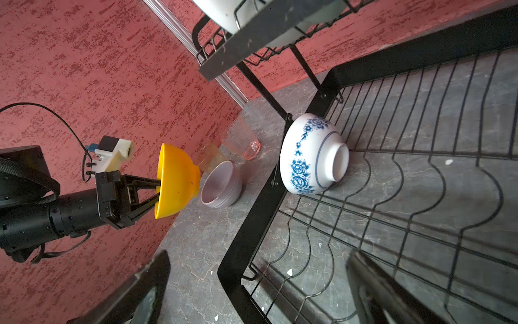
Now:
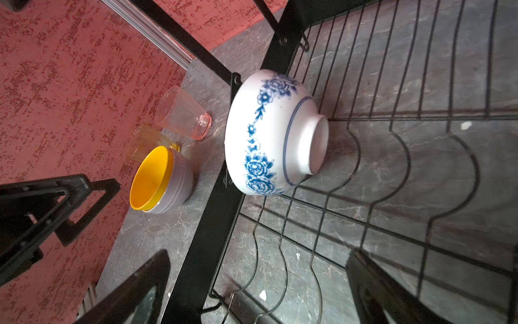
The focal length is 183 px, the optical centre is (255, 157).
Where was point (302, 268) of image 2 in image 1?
[322, 253]
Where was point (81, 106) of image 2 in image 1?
[168, 125]
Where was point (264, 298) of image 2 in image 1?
[290, 274]
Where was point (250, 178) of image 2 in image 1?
[293, 175]
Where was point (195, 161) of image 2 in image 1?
[243, 175]
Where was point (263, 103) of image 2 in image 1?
[307, 131]
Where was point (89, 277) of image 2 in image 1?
[142, 258]
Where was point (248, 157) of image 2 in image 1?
[294, 161]
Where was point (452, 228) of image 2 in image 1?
[432, 228]
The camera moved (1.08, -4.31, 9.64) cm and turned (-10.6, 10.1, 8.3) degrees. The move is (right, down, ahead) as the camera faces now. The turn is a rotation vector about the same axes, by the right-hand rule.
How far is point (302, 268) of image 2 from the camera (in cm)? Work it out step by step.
Same point in image 1: (322, 253)
Lens distortion: small, but non-square pixels can throw off triangulation
Depth by eye ~ 18.7 cm
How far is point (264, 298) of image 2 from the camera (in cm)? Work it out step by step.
Same point in image 1: (290, 274)
Lens distortion: small, but non-square pixels can throw off triangulation
Depth by eye ~ 20.0 cm
